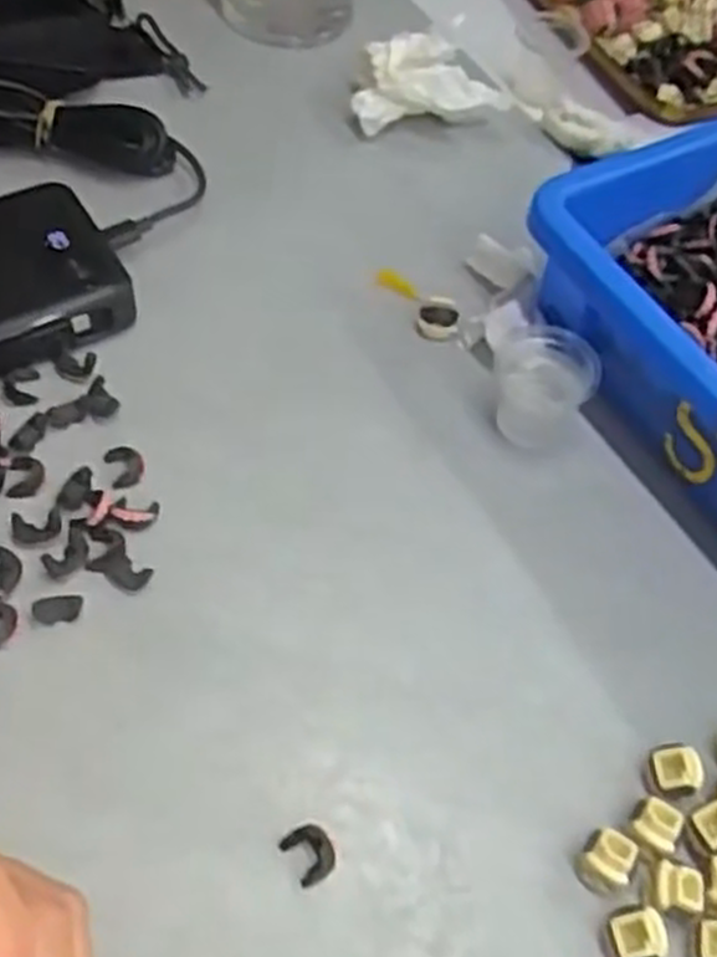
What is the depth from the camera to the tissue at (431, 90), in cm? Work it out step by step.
Edge pixels: (356, 123), (508, 97)
Physical span across the view ≈ 7.6 cm
Span in the image = sqrt((508 - 356)^2 + (123 - 97)^2) = 154 px
Focal length ≈ 980 px
Depth = focal length * physical span / span in the image = 980 * 7.6 / 154 = 48.4 cm
